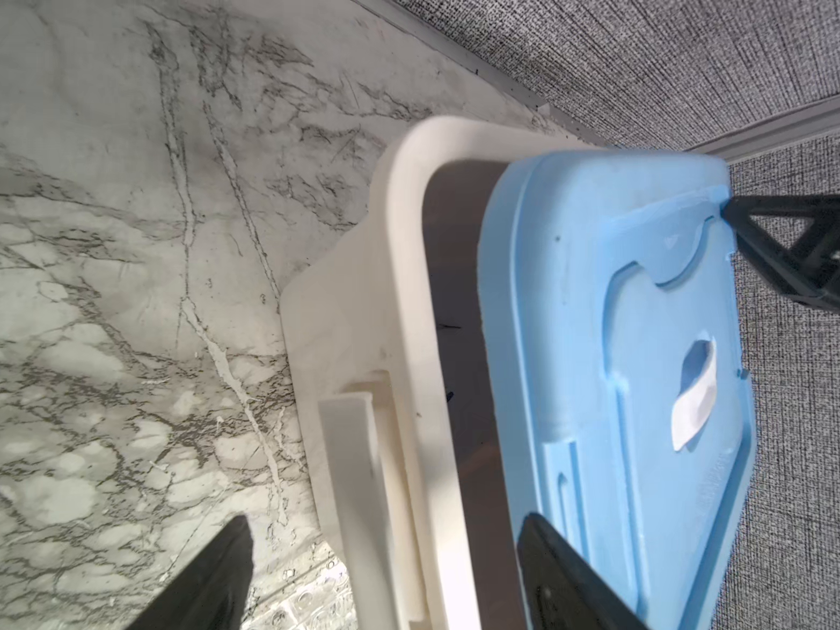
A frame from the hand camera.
Give me the range from the camera to the blue lid. I need it in cm.
Roughly 12 cm.
Please check if the fingers are aligned to the blue lid within 4 cm.
no
